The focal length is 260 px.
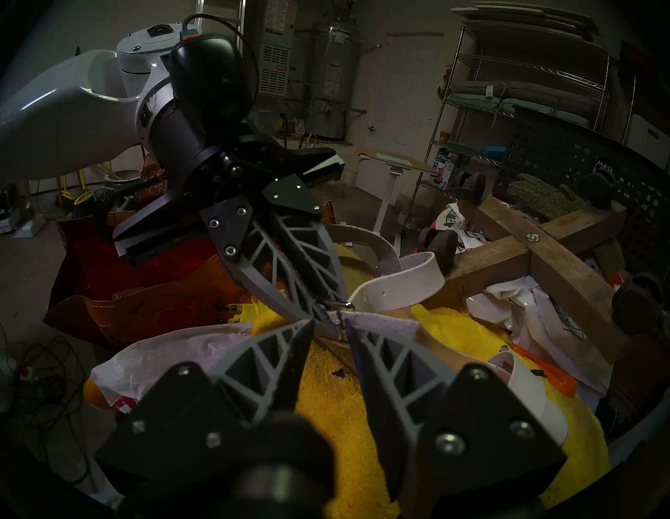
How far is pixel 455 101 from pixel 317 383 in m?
2.52

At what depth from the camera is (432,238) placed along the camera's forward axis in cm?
29.0

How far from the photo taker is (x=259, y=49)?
220.9cm

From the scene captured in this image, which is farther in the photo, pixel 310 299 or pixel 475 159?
pixel 475 159

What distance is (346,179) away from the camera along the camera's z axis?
3.49 metres

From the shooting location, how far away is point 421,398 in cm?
6.8

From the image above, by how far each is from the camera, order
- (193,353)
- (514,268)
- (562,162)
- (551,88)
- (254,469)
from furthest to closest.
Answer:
(551,88) > (562,162) > (514,268) > (193,353) > (254,469)

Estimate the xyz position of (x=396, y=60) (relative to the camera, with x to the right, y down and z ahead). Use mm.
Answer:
(752, -2213, 2670)

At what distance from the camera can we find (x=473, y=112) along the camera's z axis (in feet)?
6.78

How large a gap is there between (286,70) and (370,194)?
1.74m

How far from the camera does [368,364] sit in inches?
3.56

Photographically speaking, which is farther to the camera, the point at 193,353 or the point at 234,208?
the point at 193,353

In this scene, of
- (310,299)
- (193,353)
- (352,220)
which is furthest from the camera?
(352,220)

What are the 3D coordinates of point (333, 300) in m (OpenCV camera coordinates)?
(0.001, 0.027, 0.140)

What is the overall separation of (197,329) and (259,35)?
299.6 cm

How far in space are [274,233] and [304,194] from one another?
0.03m

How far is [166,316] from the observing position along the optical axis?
0.22 metres

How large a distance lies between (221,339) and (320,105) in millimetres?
3428

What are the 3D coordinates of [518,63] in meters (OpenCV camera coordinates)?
(1.375, -1.394, 1.506)

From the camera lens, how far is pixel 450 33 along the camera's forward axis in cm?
211.6

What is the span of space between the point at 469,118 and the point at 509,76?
509 mm

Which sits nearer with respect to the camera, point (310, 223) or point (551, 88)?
point (310, 223)

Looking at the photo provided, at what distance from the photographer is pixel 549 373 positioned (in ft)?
0.76
